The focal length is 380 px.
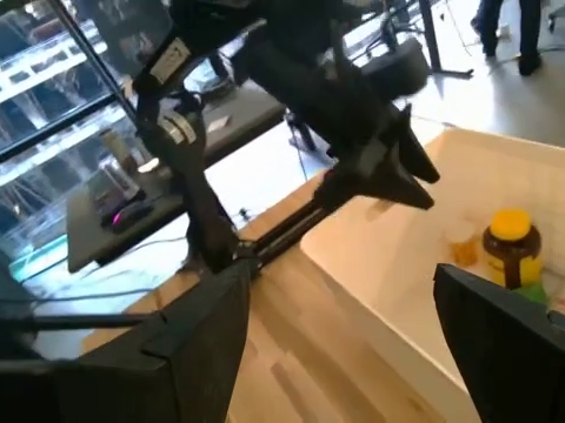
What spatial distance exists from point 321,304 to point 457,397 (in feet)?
1.253

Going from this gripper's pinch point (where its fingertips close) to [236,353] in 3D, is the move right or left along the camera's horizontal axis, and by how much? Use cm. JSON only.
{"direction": "left", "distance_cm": 3.0}

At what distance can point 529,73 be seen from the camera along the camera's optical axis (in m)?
2.652

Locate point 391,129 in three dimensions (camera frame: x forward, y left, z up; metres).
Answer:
(0.337, -0.098, 0.074)

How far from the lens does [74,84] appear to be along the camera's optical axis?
339.1cm

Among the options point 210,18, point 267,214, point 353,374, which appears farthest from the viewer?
point 267,214

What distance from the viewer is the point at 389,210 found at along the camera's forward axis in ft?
1.763

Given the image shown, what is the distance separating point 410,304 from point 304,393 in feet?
0.699

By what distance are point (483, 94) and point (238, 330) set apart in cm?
314.3

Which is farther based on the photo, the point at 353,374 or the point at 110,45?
the point at 110,45

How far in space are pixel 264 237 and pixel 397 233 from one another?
0.392 meters

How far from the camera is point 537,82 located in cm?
252.2

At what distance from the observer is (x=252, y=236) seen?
0.940 metres

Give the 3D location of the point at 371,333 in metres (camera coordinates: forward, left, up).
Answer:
(0.466, -0.111, -0.151)

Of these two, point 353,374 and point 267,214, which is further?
point 267,214

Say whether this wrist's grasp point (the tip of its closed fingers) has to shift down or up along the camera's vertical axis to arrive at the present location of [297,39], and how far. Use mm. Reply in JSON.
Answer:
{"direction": "up", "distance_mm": 145}

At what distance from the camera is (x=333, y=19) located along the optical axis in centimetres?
25.7

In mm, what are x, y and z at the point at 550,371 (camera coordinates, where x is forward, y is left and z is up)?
(58, -44, -26)

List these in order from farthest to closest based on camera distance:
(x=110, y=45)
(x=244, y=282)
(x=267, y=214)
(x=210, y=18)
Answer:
1. (x=110, y=45)
2. (x=267, y=214)
3. (x=210, y=18)
4. (x=244, y=282)

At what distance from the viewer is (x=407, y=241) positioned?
1.883ft

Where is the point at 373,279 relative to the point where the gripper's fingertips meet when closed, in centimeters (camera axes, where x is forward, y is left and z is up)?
(45.9, -11.9, -8.3)

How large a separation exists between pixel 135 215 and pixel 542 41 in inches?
132.41

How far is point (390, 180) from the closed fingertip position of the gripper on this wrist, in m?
0.228

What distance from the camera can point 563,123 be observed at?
2.104 meters

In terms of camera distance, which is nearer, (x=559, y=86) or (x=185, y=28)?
(x=185, y=28)

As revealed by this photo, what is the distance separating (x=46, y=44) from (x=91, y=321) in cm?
335.1

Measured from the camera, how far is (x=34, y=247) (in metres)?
3.569
